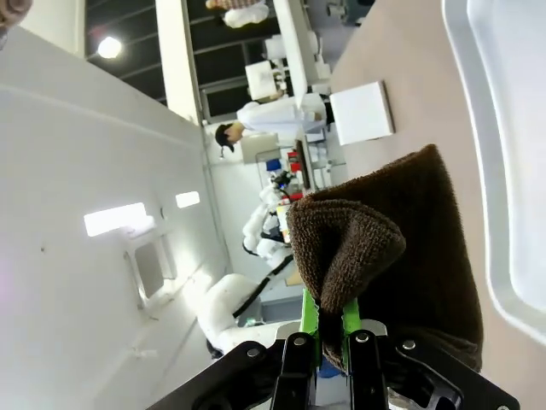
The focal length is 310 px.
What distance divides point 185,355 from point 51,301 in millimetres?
2010

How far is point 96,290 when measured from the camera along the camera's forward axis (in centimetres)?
211.7

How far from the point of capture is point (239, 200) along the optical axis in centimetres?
575.5

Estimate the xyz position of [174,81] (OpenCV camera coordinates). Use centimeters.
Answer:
(-169.4, -239.4, 510.6)

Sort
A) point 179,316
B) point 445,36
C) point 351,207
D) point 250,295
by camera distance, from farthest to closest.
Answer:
point 179,316 → point 250,295 → point 445,36 → point 351,207

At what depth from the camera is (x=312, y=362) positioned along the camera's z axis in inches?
3.50

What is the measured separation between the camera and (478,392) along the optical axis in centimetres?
6.1

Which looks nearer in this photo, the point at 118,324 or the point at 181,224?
the point at 118,324

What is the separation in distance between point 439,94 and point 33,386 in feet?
6.915

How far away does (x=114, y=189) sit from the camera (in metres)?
2.681

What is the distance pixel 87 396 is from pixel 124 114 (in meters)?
2.778

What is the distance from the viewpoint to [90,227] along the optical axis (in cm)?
220.6

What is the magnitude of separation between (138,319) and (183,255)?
150.3 cm

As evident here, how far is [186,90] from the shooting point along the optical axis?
202.90 inches

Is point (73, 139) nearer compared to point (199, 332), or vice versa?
point (73, 139)

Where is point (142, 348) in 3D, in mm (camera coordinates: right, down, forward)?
(-1144, 1216, 2487)

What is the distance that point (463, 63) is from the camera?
24.6cm

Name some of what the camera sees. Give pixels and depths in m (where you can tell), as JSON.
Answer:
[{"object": "tray", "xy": [503, 145], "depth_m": 0.243}, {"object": "cloth", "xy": [401, 247]}]
